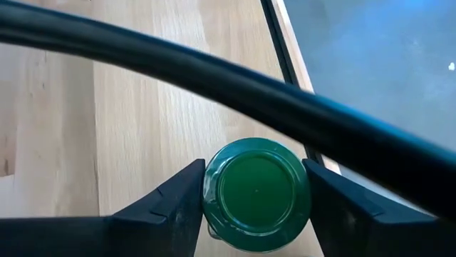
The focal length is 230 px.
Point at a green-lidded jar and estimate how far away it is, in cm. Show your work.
Position in the image: (255, 188)
Opposite edges: (203, 194), (309, 194)
Apparent span = 309 - 203 = 106 px
True span: about 4.1 cm
Depth = focal length * true span / apparent span = 230 * 4.1 / 106 = 8.9 cm
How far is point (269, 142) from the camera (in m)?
0.093
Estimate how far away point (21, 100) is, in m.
0.283
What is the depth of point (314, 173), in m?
0.089
